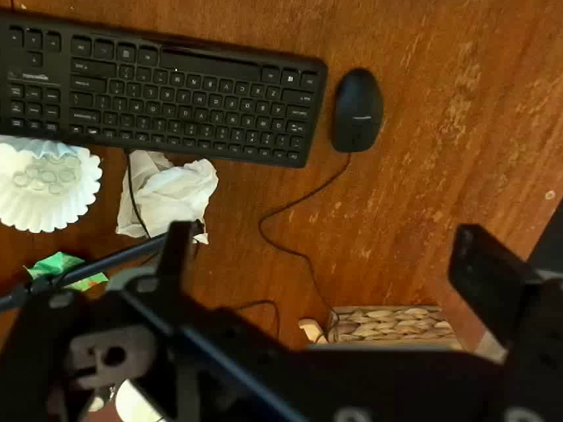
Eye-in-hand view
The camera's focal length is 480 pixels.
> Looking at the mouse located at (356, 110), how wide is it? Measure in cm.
6.2 cm.
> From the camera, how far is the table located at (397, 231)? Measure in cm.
73.0 cm.
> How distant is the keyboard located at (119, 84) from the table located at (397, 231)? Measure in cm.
46.0 cm.
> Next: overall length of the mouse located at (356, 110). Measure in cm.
10.6 cm.
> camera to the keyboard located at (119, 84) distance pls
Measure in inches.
21.4 in.
